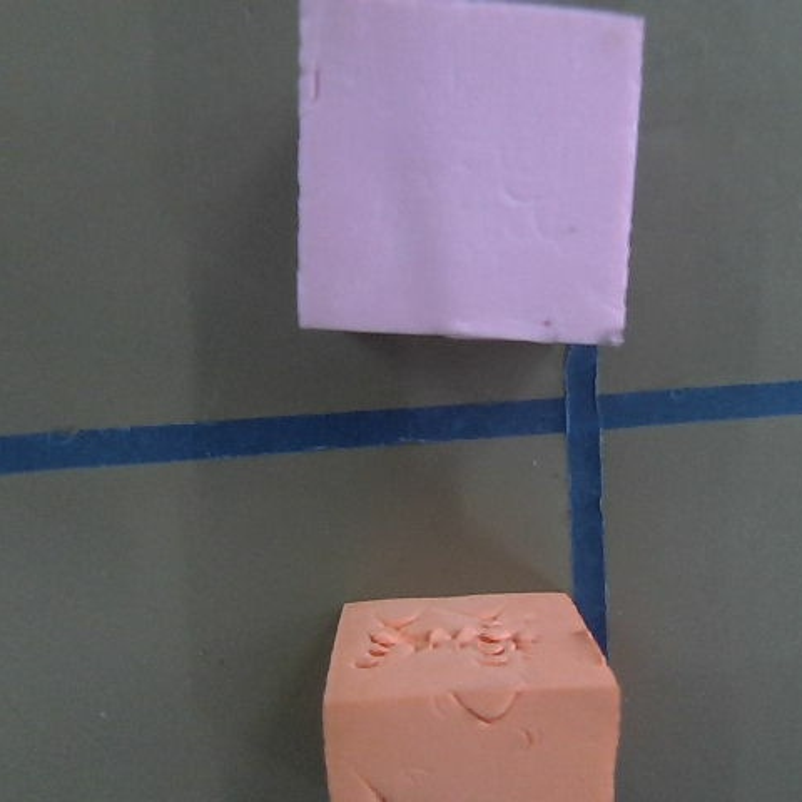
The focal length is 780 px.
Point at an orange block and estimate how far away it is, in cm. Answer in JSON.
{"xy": [470, 709], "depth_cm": 15.8}
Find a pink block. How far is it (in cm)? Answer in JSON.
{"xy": [466, 166], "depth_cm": 14.5}
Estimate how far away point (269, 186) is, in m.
0.196
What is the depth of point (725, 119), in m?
0.210
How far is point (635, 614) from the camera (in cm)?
22.4
